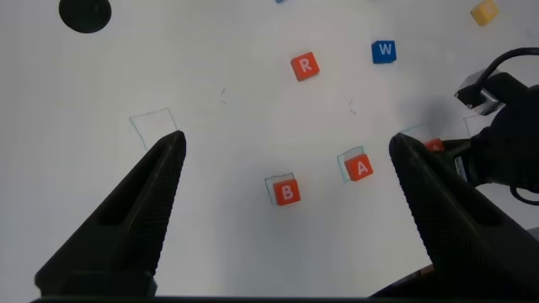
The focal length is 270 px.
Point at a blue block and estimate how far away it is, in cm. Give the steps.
Location: (384, 50)
Edge pixels: (372, 52), (396, 52)
Span in the image = 396 - 372 = 24 px
Physical span: about 3.5 cm
Distance from the camera = focal length * physical span / span in the image = 270 * 3.5 / 24 = 39.4 cm
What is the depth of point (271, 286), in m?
0.361
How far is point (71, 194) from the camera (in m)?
0.322
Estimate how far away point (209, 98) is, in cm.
35.9
